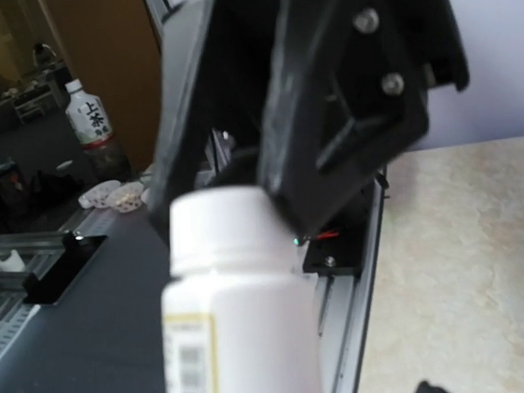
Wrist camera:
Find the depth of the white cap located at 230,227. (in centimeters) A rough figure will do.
9 centimeters.
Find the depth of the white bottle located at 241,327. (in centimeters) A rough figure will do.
8 centimeters.
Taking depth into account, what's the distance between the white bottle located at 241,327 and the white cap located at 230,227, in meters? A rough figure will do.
0.02 meters.
